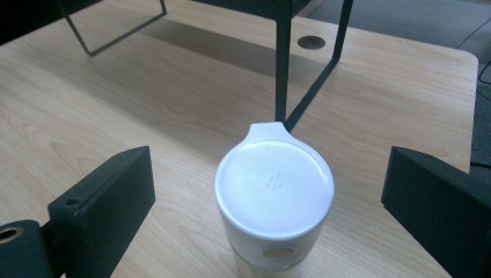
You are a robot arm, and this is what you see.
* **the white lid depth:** 143 millimeters
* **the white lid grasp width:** 66 millimeters
